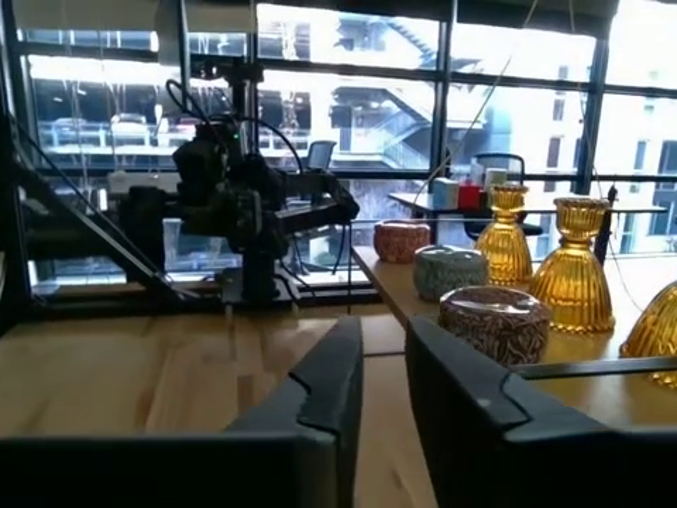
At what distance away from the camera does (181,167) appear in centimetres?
60.6

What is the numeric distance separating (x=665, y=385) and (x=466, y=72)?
3757 mm

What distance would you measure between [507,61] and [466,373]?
401.5 cm

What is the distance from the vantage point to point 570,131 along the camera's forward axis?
12.571ft

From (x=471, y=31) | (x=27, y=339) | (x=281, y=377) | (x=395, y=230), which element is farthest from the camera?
(x=471, y=31)

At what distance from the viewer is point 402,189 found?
3630 millimetres

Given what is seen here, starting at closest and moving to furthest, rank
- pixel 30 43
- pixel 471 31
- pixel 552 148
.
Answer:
pixel 30 43 < pixel 471 31 < pixel 552 148

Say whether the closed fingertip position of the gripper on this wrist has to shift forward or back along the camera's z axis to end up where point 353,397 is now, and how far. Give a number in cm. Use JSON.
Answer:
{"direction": "back", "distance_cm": 3.8}

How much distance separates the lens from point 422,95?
3548 millimetres

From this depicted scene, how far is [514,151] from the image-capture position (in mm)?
3772

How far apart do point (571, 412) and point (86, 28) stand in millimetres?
3737

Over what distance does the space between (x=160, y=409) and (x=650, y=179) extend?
5009 mm

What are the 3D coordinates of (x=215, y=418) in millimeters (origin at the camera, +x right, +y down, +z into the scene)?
(-125, 167, 463)

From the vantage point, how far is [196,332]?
670 millimetres

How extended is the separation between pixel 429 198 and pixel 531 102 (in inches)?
68.93

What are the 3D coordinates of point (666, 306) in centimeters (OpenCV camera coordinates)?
(18.9, 3.1, 25.7)

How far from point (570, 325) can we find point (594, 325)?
0.016 m

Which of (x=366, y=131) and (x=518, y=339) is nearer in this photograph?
(x=518, y=339)

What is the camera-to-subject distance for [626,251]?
4062 millimetres

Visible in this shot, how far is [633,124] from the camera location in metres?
4.093

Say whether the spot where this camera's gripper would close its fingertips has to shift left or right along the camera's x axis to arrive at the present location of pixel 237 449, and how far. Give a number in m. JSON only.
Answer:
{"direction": "left", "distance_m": 0.020}

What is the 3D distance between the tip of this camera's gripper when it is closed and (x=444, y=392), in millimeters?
34

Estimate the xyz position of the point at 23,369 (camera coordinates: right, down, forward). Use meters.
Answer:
(-0.381, 0.139, 0.552)

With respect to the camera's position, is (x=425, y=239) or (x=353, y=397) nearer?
(x=353, y=397)

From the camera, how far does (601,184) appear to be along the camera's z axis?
163.71 inches

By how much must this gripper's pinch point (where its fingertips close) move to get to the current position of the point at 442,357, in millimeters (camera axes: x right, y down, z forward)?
(6, 0, -28)

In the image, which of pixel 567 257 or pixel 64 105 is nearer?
pixel 567 257
